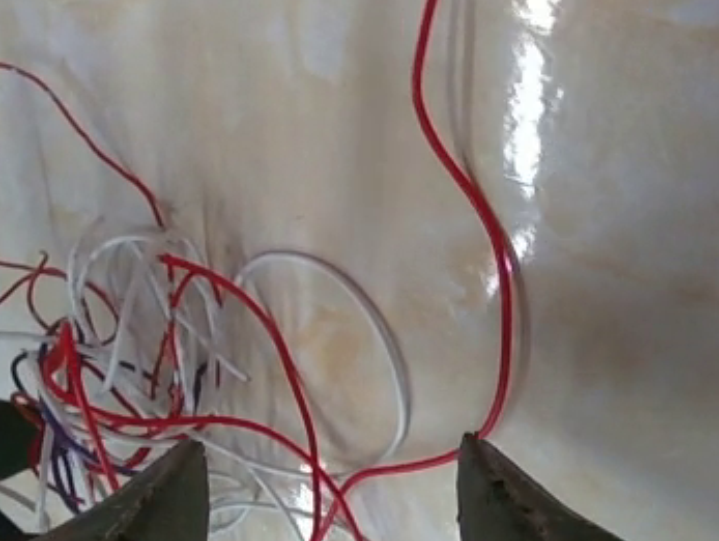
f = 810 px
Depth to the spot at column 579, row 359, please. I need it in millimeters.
147 millimeters.
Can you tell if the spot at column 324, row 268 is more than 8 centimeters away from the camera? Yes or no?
Yes.
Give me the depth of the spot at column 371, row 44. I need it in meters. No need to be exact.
0.16 meters.
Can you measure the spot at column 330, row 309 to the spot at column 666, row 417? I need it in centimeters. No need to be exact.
8 centimeters.
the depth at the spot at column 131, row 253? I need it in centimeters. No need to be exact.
24 centimeters.
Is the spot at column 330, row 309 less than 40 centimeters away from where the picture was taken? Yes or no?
Yes.
